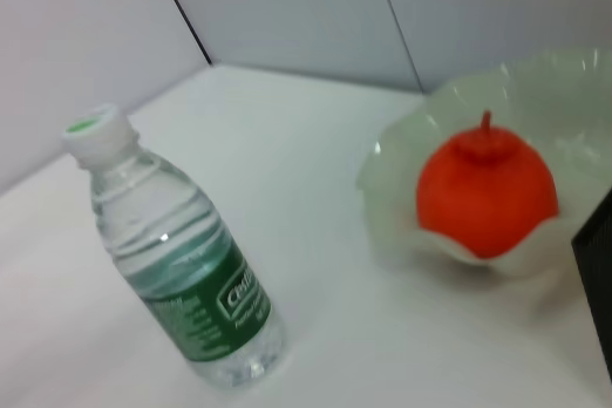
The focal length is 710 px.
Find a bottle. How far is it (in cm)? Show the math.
Pixel: (177, 255)
Opposite edges: (89, 114), (254, 381)
Apparent size = √((254 - 89)² + (381 - 114)²) = 314 px
Actual size ≈ 17.9 cm
Depth = focal length × actual size / apparent size = 710 × 17.9 / 314 = 40.5 cm
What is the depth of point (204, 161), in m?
0.706
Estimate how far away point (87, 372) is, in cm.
48.7
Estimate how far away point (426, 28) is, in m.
0.621
